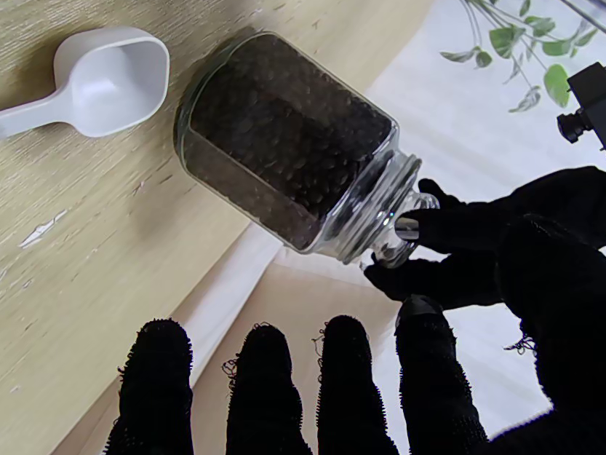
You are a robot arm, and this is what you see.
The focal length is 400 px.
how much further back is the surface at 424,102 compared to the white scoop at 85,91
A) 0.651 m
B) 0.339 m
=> A) 0.651 m
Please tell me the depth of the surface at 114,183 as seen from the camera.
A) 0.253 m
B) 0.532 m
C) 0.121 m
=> A) 0.253 m
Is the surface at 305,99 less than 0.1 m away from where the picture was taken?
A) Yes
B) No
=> B) No
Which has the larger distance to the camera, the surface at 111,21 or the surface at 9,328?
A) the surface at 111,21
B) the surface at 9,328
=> B) the surface at 9,328
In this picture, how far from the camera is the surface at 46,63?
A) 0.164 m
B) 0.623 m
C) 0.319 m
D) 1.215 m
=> A) 0.164 m
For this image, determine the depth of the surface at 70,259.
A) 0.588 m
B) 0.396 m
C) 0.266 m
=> C) 0.266 m
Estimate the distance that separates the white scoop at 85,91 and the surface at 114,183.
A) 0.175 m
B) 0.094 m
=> B) 0.094 m
